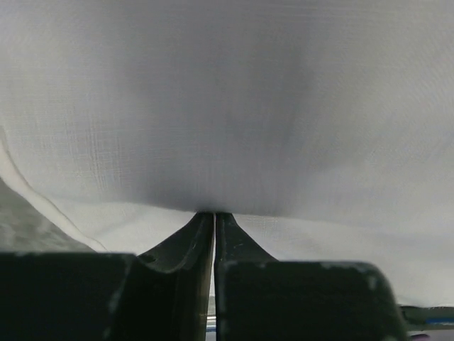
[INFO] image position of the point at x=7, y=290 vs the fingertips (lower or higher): lower
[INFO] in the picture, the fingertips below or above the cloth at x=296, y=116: below
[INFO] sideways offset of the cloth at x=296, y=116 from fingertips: right by 3.2 centimetres
